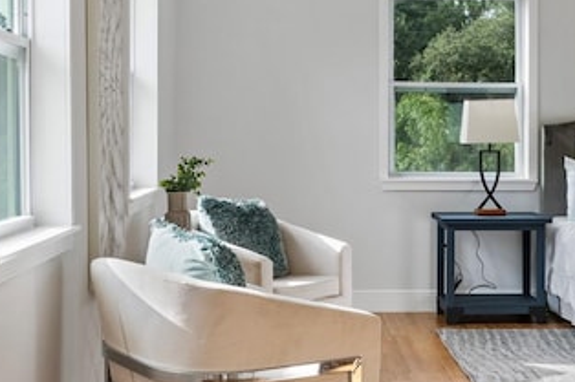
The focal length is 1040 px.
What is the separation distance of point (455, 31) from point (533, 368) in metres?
2.51

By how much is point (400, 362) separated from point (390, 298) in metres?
1.41

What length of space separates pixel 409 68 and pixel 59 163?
3734 millimetres

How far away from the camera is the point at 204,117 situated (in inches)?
266

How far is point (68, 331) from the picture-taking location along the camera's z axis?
3704 mm

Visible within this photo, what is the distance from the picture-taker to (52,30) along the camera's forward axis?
353cm

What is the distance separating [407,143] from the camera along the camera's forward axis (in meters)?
6.89

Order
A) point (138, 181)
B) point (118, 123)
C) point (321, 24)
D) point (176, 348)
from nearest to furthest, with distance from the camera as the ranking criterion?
point (176, 348) → point (118, 123) → point (138, 181) → point (321, 24)

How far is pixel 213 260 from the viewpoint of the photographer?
3644 millimetres

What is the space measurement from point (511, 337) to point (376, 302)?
43.0 inches

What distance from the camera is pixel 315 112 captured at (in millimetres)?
6767

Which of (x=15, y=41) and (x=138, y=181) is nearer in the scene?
(x=15, y=41)

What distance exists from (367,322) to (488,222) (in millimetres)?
3202

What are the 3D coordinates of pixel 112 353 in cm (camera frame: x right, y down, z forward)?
(-57, 53, 350)

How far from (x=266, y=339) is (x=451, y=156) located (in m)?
4.00

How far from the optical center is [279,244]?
5.23 meters

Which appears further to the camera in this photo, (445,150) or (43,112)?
(445,150)

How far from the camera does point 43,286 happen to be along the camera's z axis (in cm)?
332

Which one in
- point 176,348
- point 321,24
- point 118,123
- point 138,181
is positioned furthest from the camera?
point 321,24

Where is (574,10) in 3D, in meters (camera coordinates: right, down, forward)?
(1.88, -1.18, 6.69)

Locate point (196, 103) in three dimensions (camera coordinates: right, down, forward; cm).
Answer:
(-59, -57, 674)

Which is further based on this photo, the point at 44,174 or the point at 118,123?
the point at 118,123

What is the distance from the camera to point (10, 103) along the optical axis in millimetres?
3444
